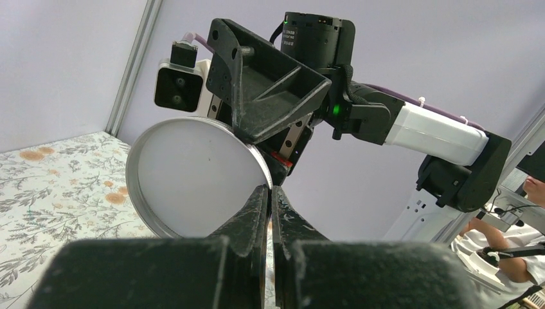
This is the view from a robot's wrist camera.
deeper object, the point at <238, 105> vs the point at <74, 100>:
point at <74, 100>
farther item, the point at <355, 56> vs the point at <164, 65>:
point at <355, 56>
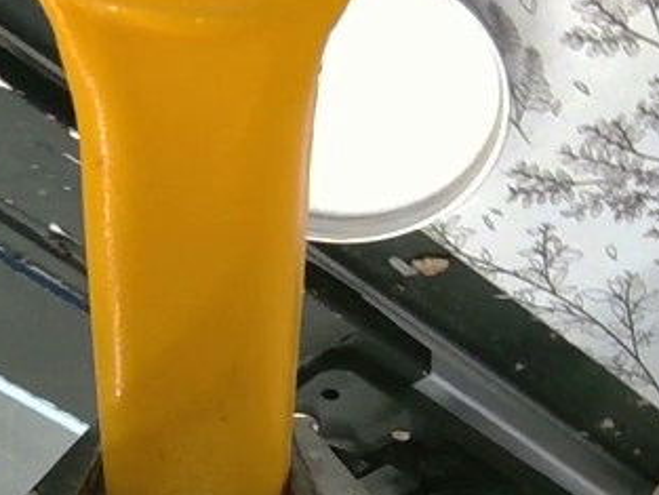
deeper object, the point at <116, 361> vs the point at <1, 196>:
point at <1, 196>
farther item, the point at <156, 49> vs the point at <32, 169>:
point at <32, 169>
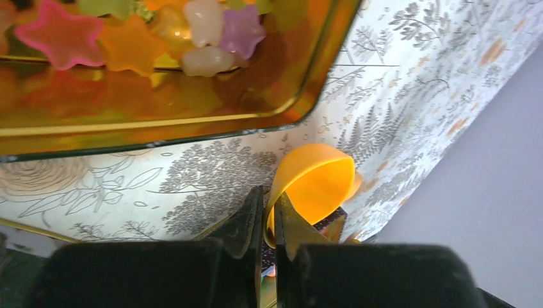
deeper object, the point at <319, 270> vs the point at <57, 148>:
point at <57, 148>
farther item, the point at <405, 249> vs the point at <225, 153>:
point at <225, 153>
